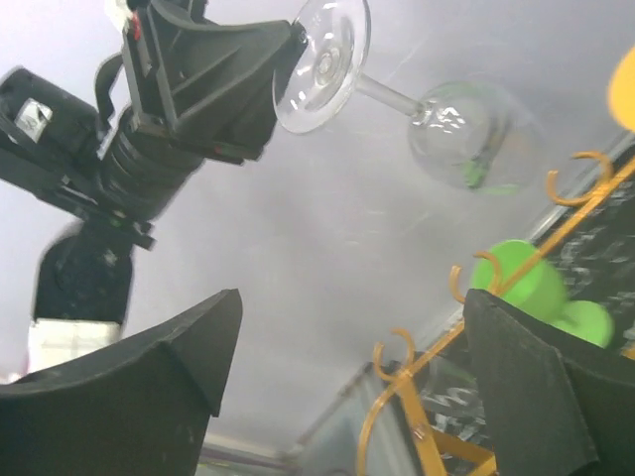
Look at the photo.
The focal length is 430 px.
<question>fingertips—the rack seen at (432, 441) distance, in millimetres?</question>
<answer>133 mm.</answer>
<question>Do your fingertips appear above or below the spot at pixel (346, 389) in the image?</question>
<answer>Above.</answer>
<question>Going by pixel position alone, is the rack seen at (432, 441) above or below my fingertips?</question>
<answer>Below.</answer>
